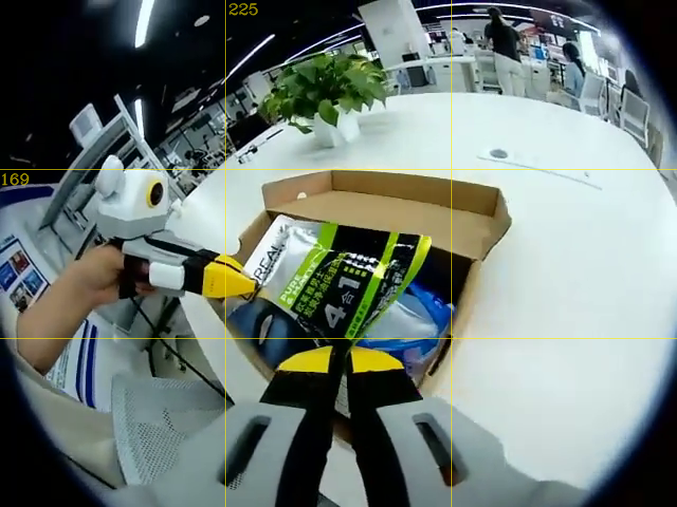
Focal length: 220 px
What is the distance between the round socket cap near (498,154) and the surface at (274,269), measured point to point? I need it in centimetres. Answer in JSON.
{"value_cm": 45.7}
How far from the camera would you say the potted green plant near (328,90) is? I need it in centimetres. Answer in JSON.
{"value_cm": 47.4}
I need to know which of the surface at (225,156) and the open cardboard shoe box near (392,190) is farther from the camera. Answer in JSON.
{"value": "surface at (225,156)"}
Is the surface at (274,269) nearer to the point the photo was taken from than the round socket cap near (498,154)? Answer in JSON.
{"value": true}
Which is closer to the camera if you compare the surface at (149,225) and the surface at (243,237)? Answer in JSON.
{"value": "surface at (149,225)"}
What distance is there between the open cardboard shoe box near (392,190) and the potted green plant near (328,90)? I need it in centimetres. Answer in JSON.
{"value_cm": 36.9}
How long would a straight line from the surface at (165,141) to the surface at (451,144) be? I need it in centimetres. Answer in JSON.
{"value_cm": 694.2}
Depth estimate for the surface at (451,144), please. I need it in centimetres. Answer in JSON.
{"value_cm": 41.4}
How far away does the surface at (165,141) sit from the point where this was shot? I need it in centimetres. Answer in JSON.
{"value_cm": 421.8}
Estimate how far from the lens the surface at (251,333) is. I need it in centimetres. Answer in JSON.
{"value_cm": 17.0}
